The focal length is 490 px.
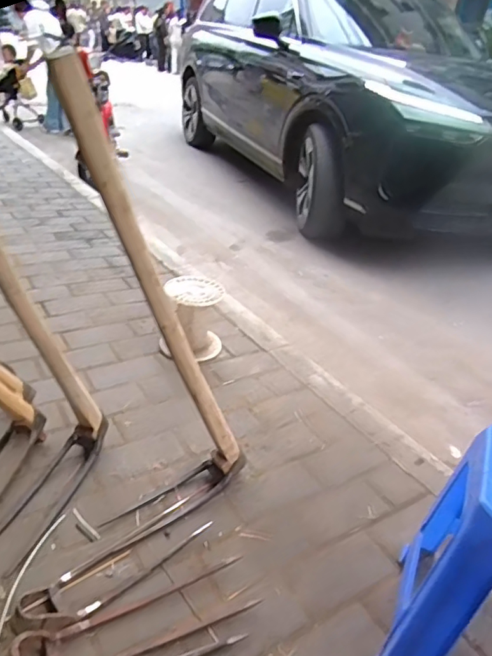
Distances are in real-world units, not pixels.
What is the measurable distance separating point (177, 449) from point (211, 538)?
28.6cm

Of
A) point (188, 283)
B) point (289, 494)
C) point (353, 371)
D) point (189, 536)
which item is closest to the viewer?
point (189, 536)

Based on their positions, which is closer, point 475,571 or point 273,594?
point 475,571

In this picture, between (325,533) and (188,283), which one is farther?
(188,283)

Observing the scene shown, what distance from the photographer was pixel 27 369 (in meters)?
1.558

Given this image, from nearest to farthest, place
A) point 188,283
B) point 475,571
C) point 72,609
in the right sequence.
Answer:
1. point 475,571
2. point 72,609
3. point 188,283

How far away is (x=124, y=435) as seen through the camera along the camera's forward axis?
1376mm

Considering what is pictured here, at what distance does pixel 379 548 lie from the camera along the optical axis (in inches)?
45.12

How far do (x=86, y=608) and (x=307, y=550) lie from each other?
47.6cm

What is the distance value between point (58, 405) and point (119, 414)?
174 millimetres

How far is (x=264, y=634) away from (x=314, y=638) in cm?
9.7

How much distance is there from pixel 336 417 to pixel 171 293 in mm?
690

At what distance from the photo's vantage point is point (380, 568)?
3.611ft

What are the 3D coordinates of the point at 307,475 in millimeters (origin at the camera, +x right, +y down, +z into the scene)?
(168, 403, 1343)

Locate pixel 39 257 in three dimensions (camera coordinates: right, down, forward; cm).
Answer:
(-106.0, -36.0, 251.3)

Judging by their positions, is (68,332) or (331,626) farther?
(68,332)

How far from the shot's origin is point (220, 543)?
43.98 inches

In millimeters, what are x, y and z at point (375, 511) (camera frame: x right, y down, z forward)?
(331, 467, 1248)

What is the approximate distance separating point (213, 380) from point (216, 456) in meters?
0.455

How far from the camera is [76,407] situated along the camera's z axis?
1.172 meters

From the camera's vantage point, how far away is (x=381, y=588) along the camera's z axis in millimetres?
1059

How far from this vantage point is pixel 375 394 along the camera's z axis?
78.83 inches

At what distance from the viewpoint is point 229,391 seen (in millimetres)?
1631
